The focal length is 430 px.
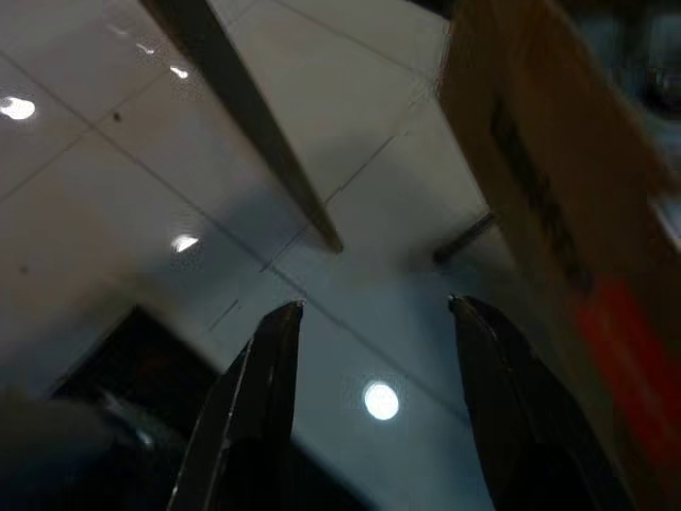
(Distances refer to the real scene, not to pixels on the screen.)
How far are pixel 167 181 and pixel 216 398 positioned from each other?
1.043m

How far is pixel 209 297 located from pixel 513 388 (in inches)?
34.07

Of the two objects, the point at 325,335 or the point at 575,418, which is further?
the point at 325,335

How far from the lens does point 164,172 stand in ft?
3.408

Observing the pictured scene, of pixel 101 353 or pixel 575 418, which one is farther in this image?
pixel 101 353

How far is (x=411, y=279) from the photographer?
2.879 feet

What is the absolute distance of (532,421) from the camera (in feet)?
0.228

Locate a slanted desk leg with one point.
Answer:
(245,106)

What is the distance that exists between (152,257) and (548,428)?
3.170 ft

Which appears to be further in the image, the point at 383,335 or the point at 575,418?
the point at 383,335

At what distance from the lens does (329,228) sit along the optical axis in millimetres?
793

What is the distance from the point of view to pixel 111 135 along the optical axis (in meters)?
1.063

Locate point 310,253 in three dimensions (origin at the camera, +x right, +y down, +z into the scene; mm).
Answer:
(-61, 9, 905)

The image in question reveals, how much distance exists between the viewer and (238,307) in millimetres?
875

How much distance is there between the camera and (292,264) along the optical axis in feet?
2.928

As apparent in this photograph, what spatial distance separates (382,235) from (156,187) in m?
0.548

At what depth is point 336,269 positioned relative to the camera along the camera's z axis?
910 millimetres

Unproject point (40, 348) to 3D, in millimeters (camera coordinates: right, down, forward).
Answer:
(-579, 192, 832)
